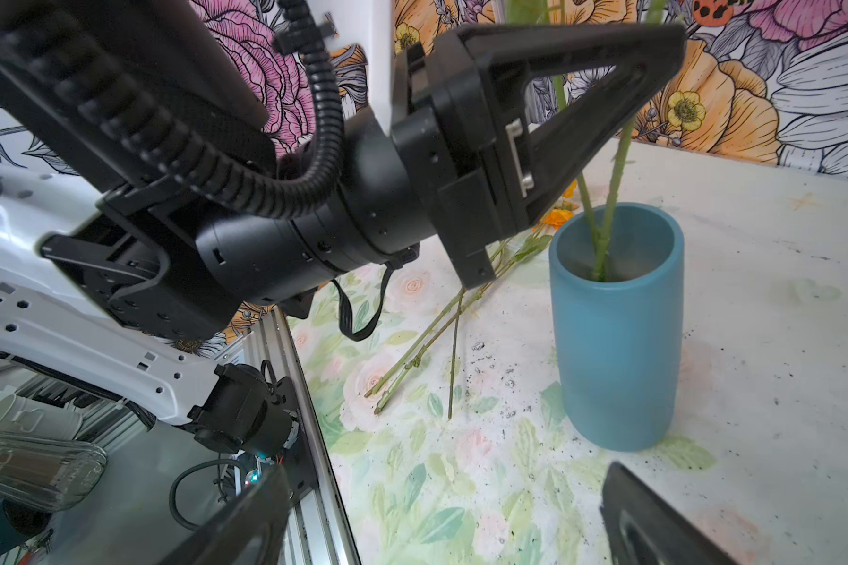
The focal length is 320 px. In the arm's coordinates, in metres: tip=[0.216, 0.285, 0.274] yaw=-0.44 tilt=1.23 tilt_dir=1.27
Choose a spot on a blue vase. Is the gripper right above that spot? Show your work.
Blue vase: at (618, 333)
Going straight down, the gripper lands at: (552, 564)
Error right in the image ≈ 0.082 m
Error up in the image ≈ 0.087 m
Image right, in the arm's axes = (cos(yaw), sin(yaw)) = (cos(-0.44), sin(-0.44)) = (0.905, -0.426)
Image up, in the arm's axes = (-sin(yaw), cos(yaw)) = (0.426, 0.905)
Move = error right × image right + error up × image up = 0.082 × (0.905, -0.426) + 0.087 × (0.426, 0.905) = (0.111, 0.044) m
Target = tip + move = (0.216, 0.285) + (0.111, 0.044) = (0.327, 0.329) m
Distance to move = √(0.111² + 0.044²) = 0.119 m
Lined up (within 0.02 m)? 0.119 ≥ 0.02, so no
